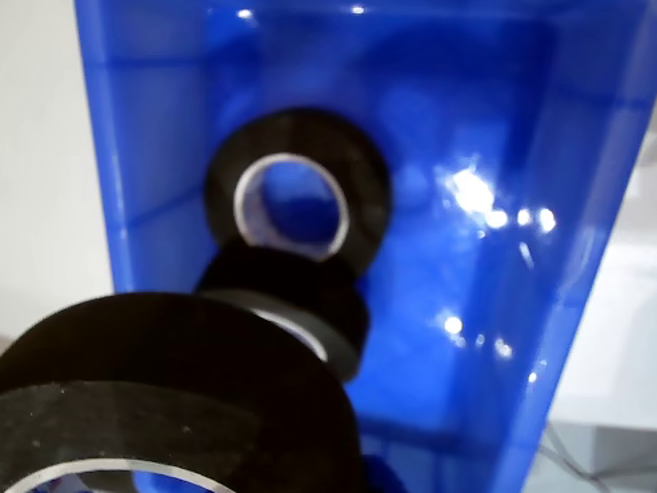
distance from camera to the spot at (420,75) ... 0.149 m.
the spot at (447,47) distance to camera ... 0.141 m.
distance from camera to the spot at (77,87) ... 0.193 m.
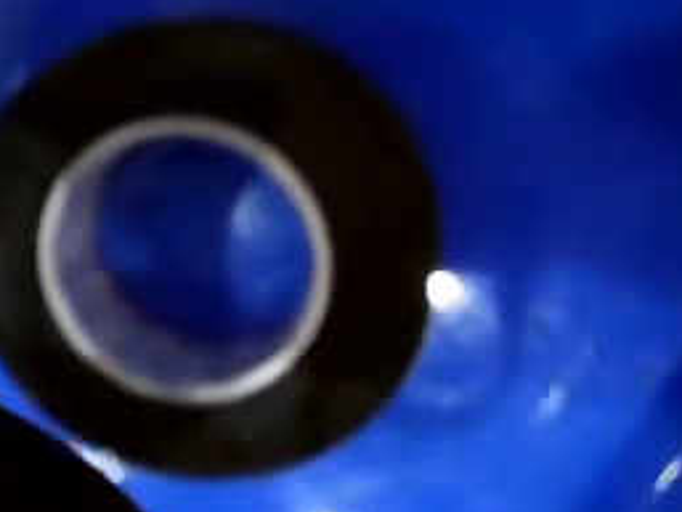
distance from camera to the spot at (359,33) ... 0.145 m.
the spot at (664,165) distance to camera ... 0.157 m.
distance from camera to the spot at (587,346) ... 0.172 m.
